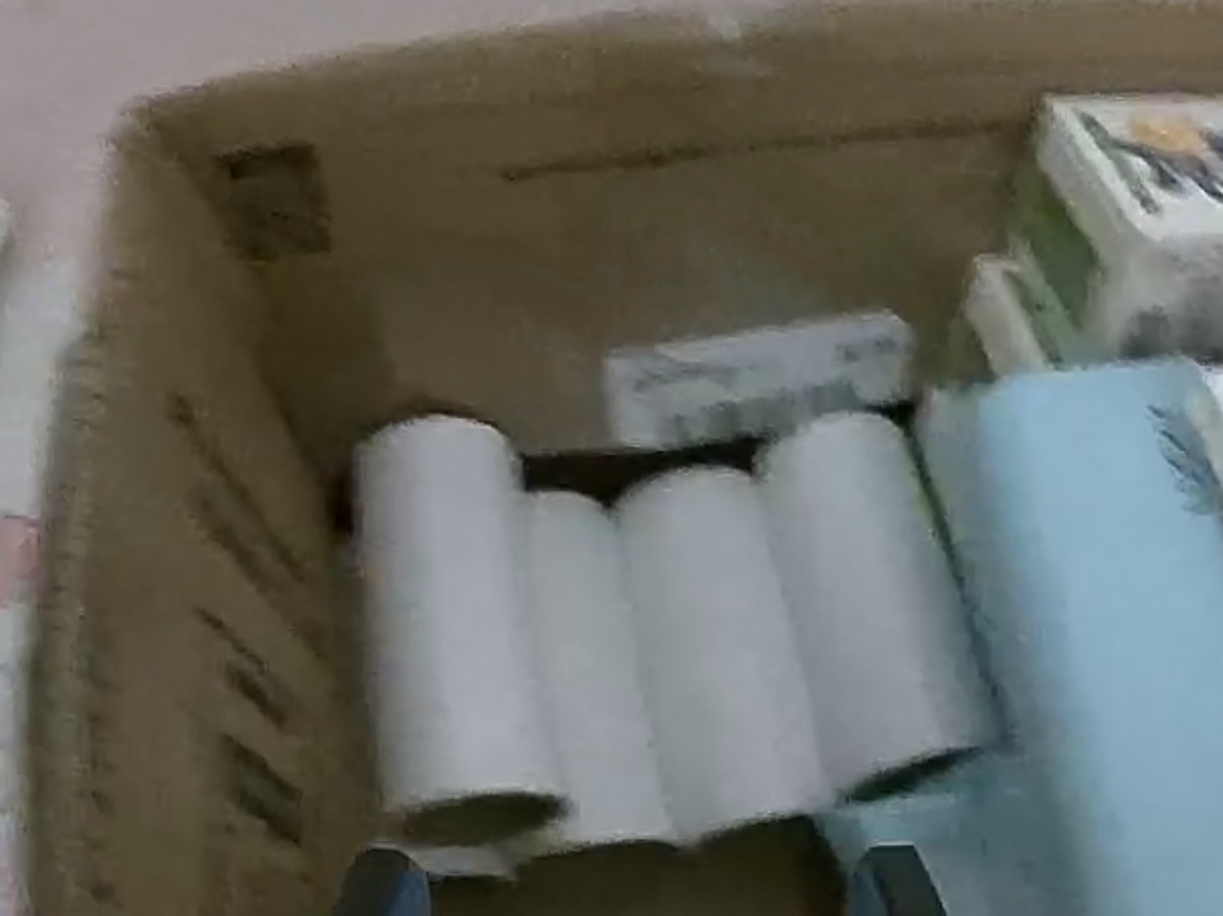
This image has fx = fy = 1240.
Hey, how wide's the white paper roll @ <728, 700>? Answer in a sentence.
Edge to edge, the white paper roll @ <728, 700> spans 1.5 inches.
Which one is farther, camera-wise: the white paper roll @ <728, 700> or the cardboard box @ <1179, 225>? Answer in a sentence.
In terms of distance to the camera, between the white paper roll @ <728, 700> and the cardboard box @ <1179, 225> the larger belongs to the white paper roll.
How far is the white cardboard tube @ <852, 534> from me, looking through this camera? Answer in a sentence.
The white cardboard tube @ <852, 534> has a depth from the camera of 12.2 inches.
